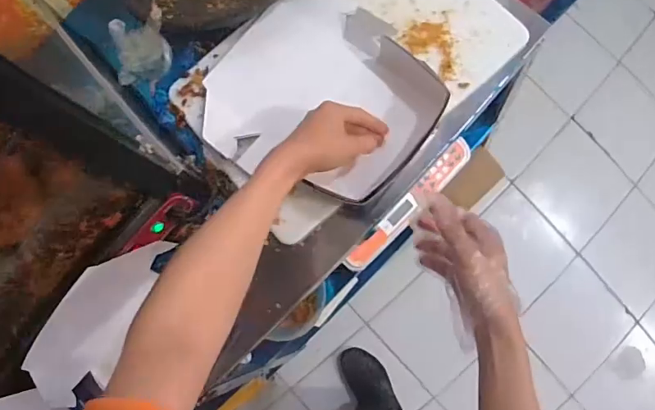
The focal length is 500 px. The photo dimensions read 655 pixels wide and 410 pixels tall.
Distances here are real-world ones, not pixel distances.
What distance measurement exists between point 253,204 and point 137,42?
40.8 centimetres

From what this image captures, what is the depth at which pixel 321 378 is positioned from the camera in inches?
56.87

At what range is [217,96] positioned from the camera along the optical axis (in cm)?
68.1

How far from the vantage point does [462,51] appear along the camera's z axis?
64.0 centimetres

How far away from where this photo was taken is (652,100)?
141.3cm

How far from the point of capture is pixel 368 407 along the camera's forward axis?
137.3 cm

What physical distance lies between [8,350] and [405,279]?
1130mm

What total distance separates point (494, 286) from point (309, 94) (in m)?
0.350

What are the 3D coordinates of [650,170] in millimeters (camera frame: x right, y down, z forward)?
(1060, -104, 1394)

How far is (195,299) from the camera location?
401 mm

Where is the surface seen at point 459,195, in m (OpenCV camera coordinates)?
(0.296, -0.020, 1.100)

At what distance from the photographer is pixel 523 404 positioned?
1.525 feet

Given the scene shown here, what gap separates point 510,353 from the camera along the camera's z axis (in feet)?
1.559

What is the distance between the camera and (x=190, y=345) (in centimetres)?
38.6

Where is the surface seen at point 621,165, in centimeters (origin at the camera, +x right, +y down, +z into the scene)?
(94.1, -11.9, 140.6)
